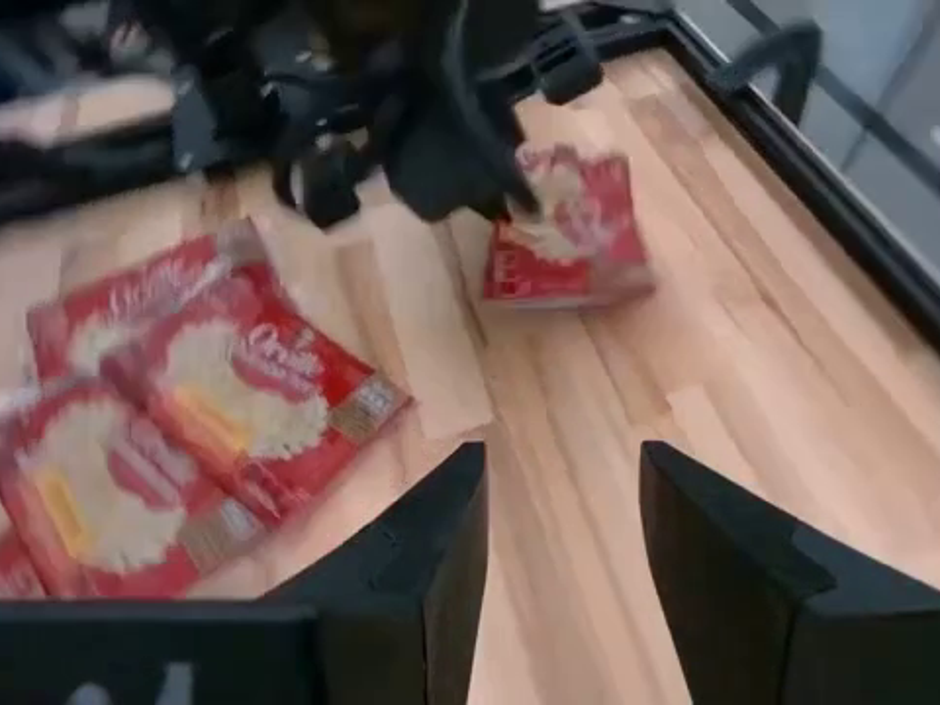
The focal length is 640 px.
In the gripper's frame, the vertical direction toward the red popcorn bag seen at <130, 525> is down.
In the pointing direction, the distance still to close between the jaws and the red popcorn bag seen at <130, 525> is 18.8 centimeters.
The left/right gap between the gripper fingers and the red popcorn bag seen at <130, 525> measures 21.5 centimeters to the left.
